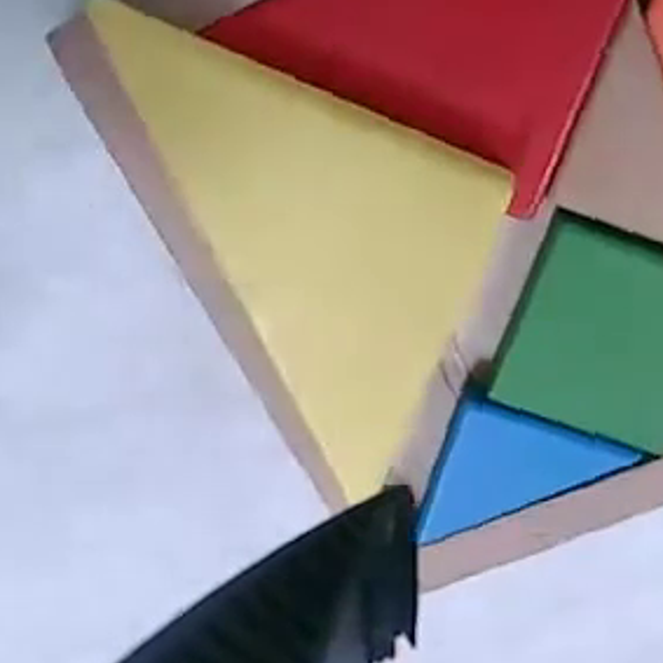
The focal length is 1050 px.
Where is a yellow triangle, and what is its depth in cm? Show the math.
Location: (347, 226)
Opposite edges: (216, 256), (424, 139)
Span in the image = sqrt((424 - 216)^2 + (256 - 139)^2) = 239 px
Actual span: about 3.9 cm
Distance from the camera = focal length * actual span / span in the image = 1050 * 3.9 / 239 = 17.1 cm
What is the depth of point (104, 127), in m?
0.17
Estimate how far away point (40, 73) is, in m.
0.17
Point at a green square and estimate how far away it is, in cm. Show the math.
Location: (624, 319)
Opposite edges: (582, 430), (655, 247)
Span in the image = sqrt((655 - 582)^2 + (430 - 247)^2) = 197 px
Actual span: about 3.5 cm
Distance from the camera = focal length * actual span / span in the image = 1050 * 3.5 / 197 = 18.7 cm
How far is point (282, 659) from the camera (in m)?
0.10
